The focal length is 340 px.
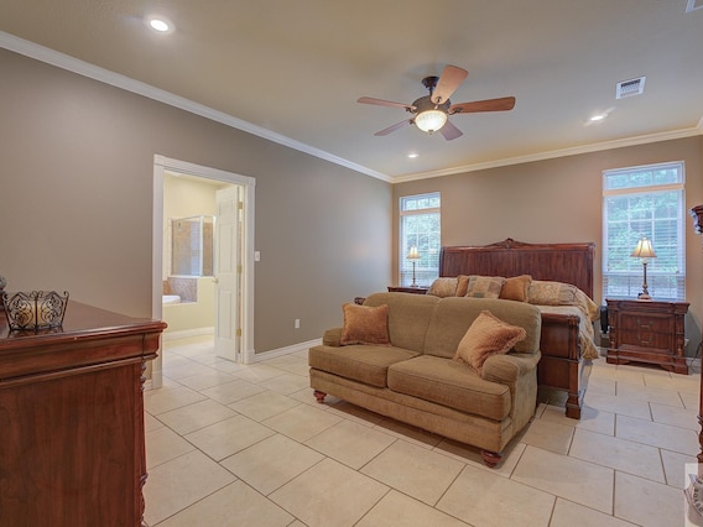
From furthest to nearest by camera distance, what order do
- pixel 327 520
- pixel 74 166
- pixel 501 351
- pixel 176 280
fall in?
pixel 176 280 > pixel 74 166 > pixel 501 351 > pixel 327 520

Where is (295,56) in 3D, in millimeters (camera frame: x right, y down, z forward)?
(-448, -1663, 2732)

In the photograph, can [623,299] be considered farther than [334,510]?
Yes

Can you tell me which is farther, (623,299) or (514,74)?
(623,299)

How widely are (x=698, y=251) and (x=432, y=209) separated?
11.8ft

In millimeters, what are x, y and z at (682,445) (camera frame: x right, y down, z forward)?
(2252, 1241, 2243)

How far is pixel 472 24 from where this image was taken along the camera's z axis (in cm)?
233

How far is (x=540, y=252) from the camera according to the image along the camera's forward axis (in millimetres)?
4942

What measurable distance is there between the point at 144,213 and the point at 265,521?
2821 mm

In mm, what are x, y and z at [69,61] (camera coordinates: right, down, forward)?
(-2285, -1645, 2816)

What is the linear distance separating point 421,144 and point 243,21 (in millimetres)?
2883

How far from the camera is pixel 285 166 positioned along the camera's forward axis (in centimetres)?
459

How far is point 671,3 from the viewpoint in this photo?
209 centimetres

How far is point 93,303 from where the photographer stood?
118 inches

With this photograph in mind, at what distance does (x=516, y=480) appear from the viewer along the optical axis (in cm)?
193

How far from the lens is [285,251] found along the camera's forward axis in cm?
458

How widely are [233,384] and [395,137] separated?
139 inches

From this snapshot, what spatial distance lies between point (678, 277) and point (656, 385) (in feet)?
5.41

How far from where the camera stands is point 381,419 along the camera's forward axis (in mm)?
2736

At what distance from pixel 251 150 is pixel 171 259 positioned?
140 inches

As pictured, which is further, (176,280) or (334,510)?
(176,280)

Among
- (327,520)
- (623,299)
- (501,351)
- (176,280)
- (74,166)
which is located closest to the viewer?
(327,520)

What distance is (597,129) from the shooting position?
161 inches
